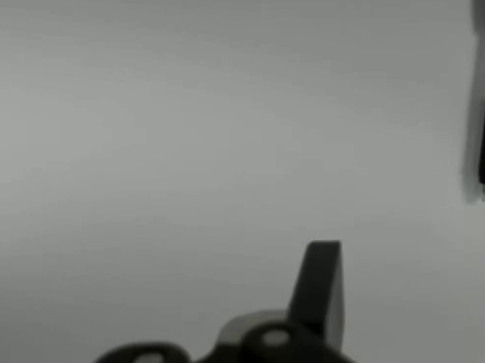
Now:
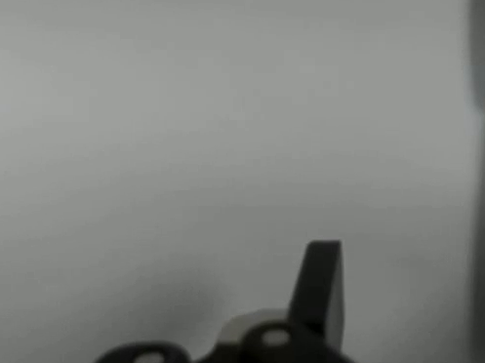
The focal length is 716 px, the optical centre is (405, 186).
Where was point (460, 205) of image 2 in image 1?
[462, 87]
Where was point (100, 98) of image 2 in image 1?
[266, 13]
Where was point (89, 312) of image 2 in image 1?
[251, 133]
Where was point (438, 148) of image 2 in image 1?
[452, 54]
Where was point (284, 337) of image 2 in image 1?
on the gripper
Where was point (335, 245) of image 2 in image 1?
on the gripper
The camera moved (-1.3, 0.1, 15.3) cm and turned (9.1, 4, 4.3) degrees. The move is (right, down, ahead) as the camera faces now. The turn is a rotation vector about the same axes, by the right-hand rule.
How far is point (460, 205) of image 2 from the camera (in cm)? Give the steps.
Match in image 1: (462, 87)
Lens distortion: small
With the camera's turn undone = (462, 87) rotated by (-9.1, -4, -4.3) degrees = (408, 199)
Parallax in x = 408 - 460 = -52 px
Pixels from centre = 408 - 405 = 3 px
Depth = (focal length · move right - pixels from centre · move ahead) / parallax = (716 · (-1.3) - 3 · 15.3) / (-52) = (-930.8 - 45.9) / (-52) = -976.7 / (-52) = 18.8 cm
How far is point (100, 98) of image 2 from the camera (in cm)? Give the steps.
Match in image 1: (266, 13)
Lens distortion: small
With the camera's turn undone = (266, 13) rotated by (-9.1, -4, -4.3) degrees = (209, 141)
Parallax in x = 209 - 100 = 109 px
Pixels from centre = 209 - 405 = -196 px
Depth = (focal length · move right - pixels from centre · move ahead) / parallax = (716 · (-1.3) - (-196) · 15.3) / 109 = (-930.8 - (-2998.8)) / 109 = 2068 / 109 = 19.0 cm
